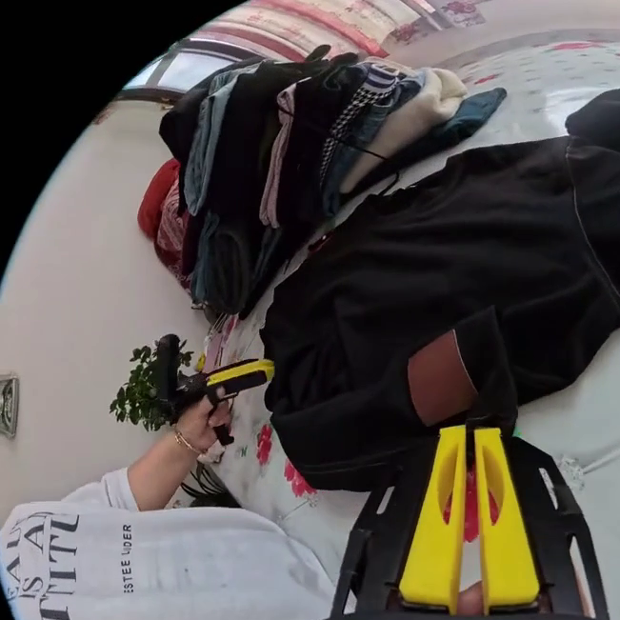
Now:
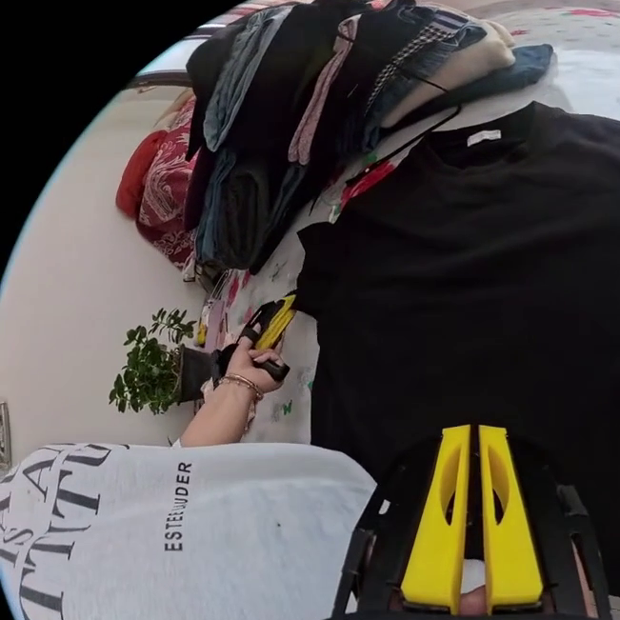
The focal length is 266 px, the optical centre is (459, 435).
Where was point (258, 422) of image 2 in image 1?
[226, 459]
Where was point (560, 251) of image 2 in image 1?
[415, 333]
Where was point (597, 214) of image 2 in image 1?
[459, 285]
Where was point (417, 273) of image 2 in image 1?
[320, 352]
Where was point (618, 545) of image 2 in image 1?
out of view
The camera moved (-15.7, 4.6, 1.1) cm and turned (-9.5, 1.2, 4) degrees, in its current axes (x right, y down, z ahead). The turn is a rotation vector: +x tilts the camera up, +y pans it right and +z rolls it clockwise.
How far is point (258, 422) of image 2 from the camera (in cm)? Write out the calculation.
Match in image 1: (226, 459)
Lens distortion: too large to triangulate
Depth: about 55.8 cm
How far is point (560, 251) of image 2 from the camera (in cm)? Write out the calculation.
Match in image 1: (415, 333)
Lens distortion: too large to triangulate
Depth: about 21.8 cm
